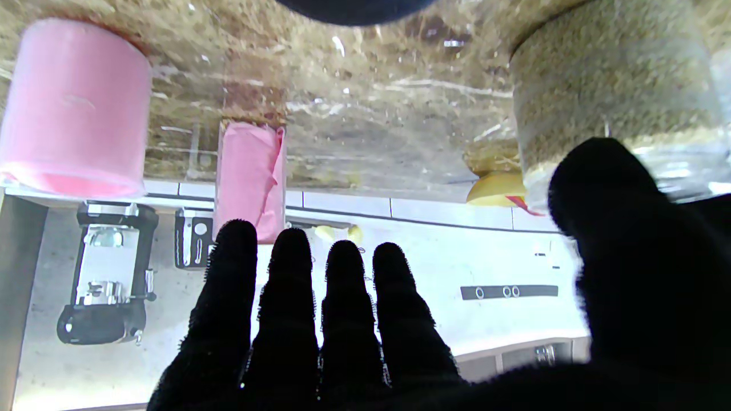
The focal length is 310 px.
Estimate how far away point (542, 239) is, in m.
0.955
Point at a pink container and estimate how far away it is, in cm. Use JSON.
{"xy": [75, 123], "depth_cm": 14.1}
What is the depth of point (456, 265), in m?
0.835
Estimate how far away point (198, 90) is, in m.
0.220
